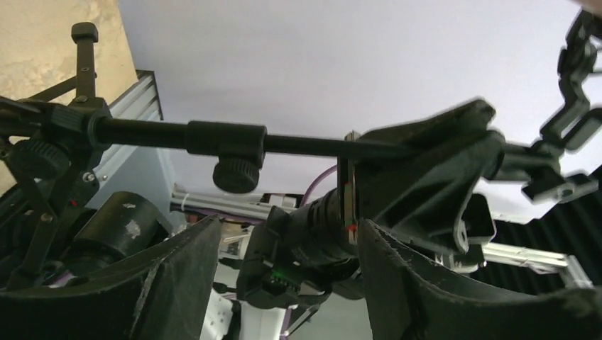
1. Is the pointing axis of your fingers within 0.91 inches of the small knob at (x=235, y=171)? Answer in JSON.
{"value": false}
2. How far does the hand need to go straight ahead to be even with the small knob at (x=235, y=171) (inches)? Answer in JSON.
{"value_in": 0.4}
